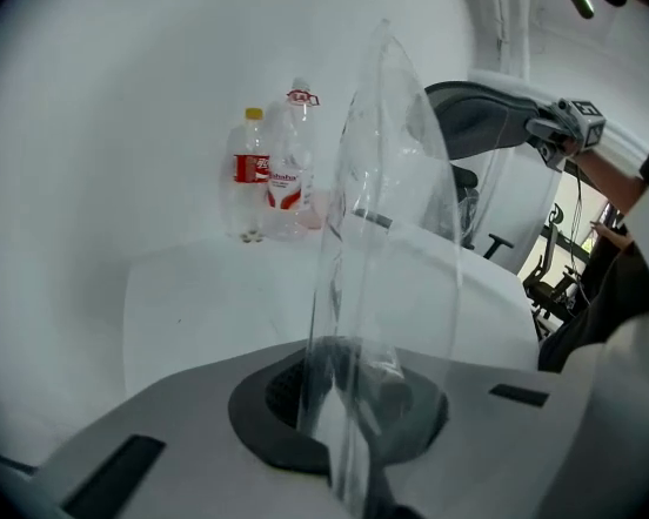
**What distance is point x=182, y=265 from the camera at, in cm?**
25 cm.

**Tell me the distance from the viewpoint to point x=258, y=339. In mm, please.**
179 mm.

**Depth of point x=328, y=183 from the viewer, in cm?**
46 cm.

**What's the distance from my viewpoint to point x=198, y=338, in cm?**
16 cm.

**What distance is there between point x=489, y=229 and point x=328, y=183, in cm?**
187 cm.

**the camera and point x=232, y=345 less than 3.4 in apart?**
No.

